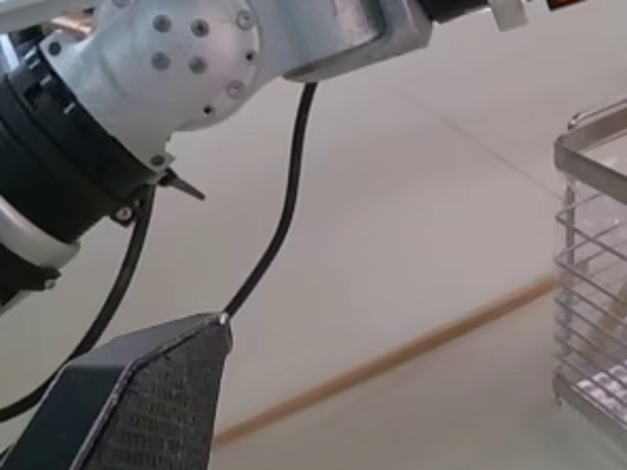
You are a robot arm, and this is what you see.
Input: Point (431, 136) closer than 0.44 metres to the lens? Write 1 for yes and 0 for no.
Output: 0
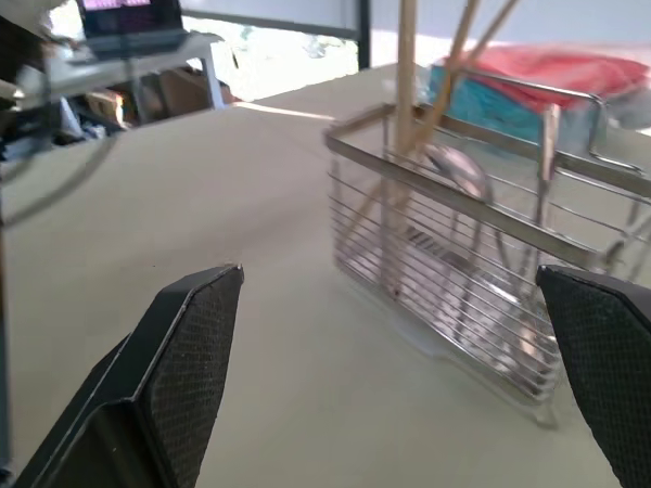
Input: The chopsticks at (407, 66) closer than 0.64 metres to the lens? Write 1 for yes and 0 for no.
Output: 1
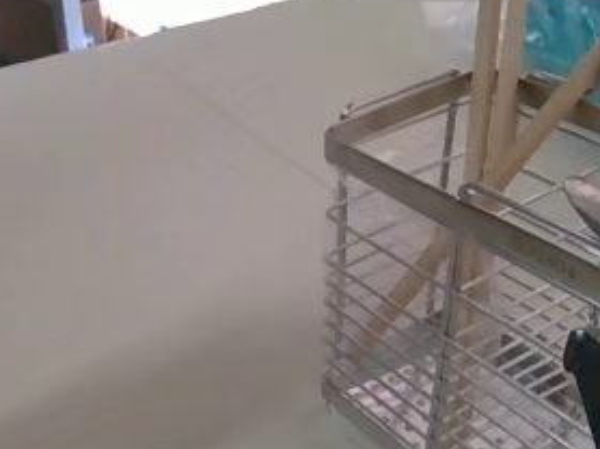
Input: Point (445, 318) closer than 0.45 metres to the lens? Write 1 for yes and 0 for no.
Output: 1
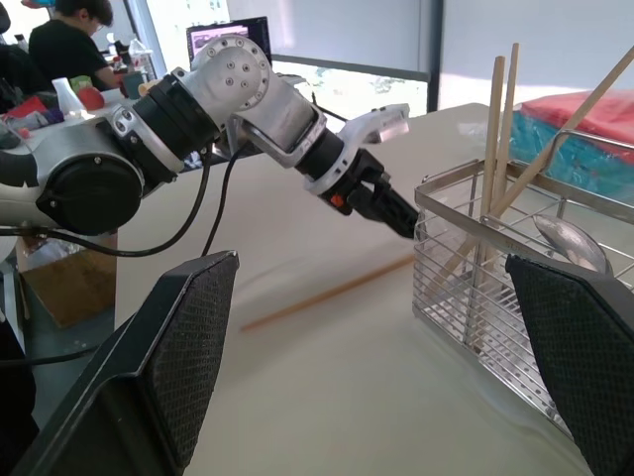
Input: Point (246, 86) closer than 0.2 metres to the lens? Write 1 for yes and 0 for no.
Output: 0
